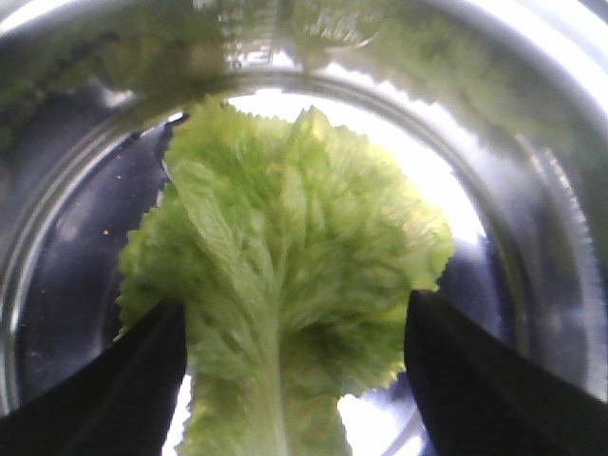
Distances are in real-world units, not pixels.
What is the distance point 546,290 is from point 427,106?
71 mm

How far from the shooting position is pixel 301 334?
131 mm

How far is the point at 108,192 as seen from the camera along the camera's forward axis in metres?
0.150

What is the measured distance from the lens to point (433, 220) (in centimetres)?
13.4

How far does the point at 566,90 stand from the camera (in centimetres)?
11.9

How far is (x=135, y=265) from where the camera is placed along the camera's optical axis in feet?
0.438

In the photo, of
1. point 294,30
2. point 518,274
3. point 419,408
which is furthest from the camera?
point 518,274

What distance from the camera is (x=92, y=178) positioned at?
151mm

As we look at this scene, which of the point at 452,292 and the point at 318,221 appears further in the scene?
the point at 452,292

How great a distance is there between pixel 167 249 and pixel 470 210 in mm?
101

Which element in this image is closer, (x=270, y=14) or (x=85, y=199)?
(x=270, y=14)

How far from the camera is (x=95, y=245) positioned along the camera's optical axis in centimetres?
15.1

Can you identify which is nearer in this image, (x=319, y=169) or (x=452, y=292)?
(x=319, y=169)

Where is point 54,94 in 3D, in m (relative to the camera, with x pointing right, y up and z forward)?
(-0.069, 0.033, 0.137)

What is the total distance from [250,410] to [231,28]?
0.343 ft

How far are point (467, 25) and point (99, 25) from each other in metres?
0.094

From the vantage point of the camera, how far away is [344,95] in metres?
0.156

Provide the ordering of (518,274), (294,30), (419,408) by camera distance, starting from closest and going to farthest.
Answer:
(419,408), (294,30), (518,274)

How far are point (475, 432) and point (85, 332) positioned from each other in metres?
0.122

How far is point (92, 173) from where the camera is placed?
5.96 inches

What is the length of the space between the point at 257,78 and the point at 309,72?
0.017m

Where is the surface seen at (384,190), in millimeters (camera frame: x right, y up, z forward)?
(25, 5, 130)

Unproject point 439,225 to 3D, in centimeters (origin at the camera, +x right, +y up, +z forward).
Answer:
(4.2, -0.5, 13.6)
